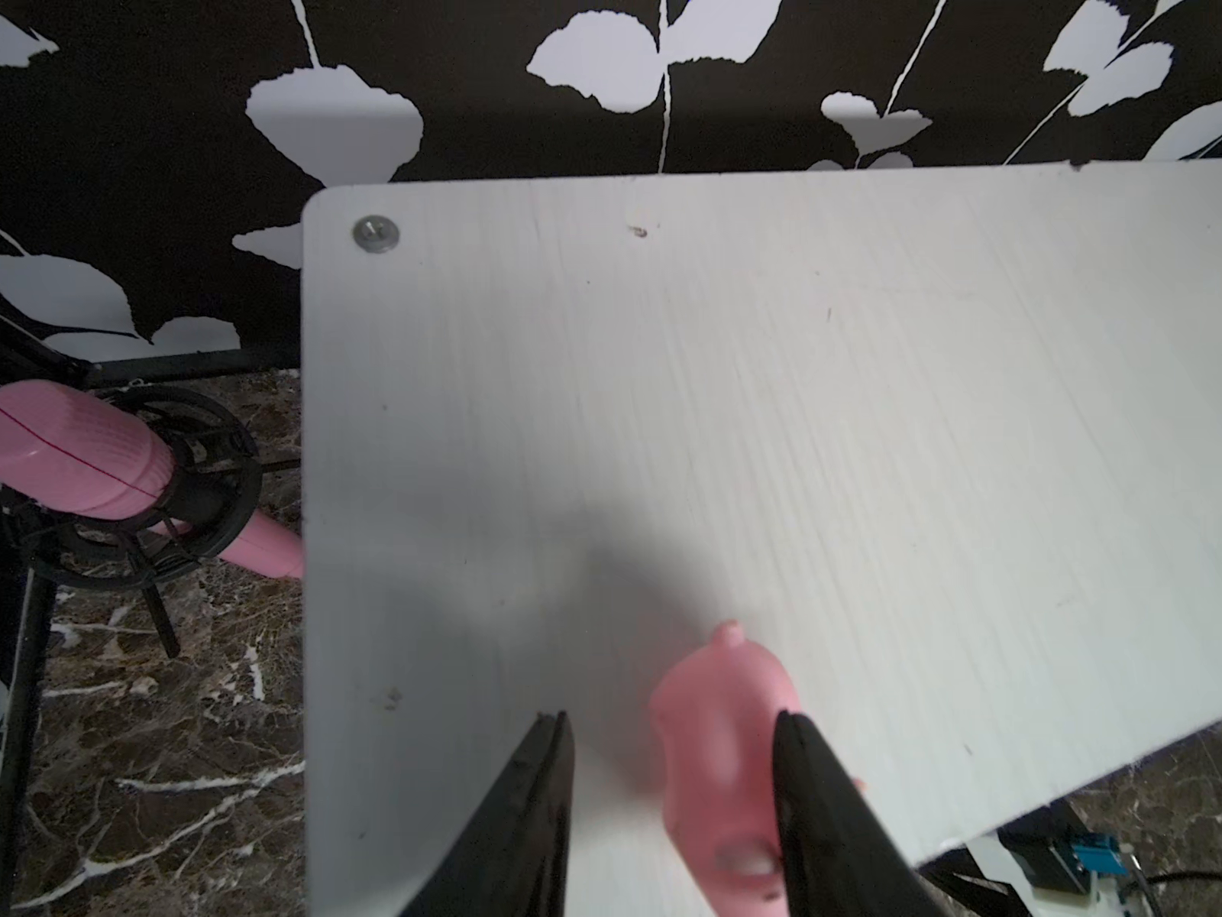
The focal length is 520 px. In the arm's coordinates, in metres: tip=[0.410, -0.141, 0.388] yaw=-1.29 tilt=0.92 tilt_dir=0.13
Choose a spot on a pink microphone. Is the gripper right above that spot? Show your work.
Pink microphone: at (63, 447)
Spot straight below the gripper: (674, 736)
Offset right in the image: about -0.235 m
Offset up in the image: about 0.096 m
Image right, in the arm's axes = (cos(yaw), sin(yaw)) = (cos(-1.29), sin(-1.29)) = (0.277, -0.961)
Image up, in the arm's axes = (-sin(yaw), cos(yaw)) = (0.961, 0.277)
Move = offset right * image right + offset up * image up = -0.235 * (0.277, -0.961) + 0.096 * (0.961, 0.277) = (0.027, 0.252) m
New position = tip + move = (0.410, -0.141) + (0.027, 0.252) = (0.437, 0.111) m
Length of the move = sqrt(0.027^2 + 0.252^2) = 0.253 m
Lined up (within 0.02 m)? 0.253 >= 0.02, so no
